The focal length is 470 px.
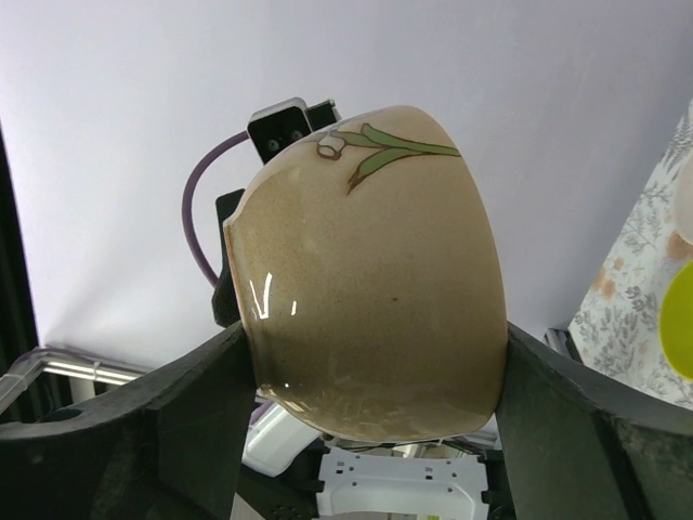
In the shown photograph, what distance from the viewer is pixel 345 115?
644mm

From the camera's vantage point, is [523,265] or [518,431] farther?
[523,265]

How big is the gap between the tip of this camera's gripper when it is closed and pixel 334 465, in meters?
0.457

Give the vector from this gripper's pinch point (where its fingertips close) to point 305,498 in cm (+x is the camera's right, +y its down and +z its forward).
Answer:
(-5.4, 24.7, 37.3)

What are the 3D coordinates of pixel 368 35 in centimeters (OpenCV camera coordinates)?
(2.9, -28.3, 58.9)

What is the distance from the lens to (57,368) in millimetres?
916

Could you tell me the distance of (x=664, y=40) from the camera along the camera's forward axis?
0.548m

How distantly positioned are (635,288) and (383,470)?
0.384 meters

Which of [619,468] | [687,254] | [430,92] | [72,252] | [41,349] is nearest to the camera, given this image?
[619,468]

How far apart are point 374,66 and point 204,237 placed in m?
0.376

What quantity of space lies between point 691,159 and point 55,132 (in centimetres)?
81.1

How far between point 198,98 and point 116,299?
41.6 cm

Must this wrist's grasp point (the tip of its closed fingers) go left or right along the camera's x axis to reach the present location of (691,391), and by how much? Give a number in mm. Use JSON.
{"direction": "right", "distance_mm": 333}

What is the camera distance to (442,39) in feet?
1.907

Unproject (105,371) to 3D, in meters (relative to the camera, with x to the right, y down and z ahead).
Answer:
(-0.467, 0.216, 0.936)

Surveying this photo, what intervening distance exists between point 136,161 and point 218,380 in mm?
694

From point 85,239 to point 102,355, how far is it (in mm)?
267

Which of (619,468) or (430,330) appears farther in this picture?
(430,330)

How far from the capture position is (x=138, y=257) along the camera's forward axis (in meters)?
0.810

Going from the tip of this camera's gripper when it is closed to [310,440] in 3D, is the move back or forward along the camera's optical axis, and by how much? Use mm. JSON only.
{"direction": "forward", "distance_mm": 335}

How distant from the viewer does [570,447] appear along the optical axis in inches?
3.14

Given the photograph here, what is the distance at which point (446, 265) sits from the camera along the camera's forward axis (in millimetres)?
115

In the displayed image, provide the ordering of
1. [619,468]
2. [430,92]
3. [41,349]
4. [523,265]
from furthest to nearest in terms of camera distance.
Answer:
1. [41,349]
2. [523,265]
3. [430,92]
4. [619,468]

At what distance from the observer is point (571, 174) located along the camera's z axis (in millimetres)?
647

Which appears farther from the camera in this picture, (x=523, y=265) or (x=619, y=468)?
(x=523, y=265)

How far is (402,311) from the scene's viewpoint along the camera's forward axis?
0.115 metres

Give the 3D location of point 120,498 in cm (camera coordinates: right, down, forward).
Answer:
(-3.2, 3.4, 6.8)
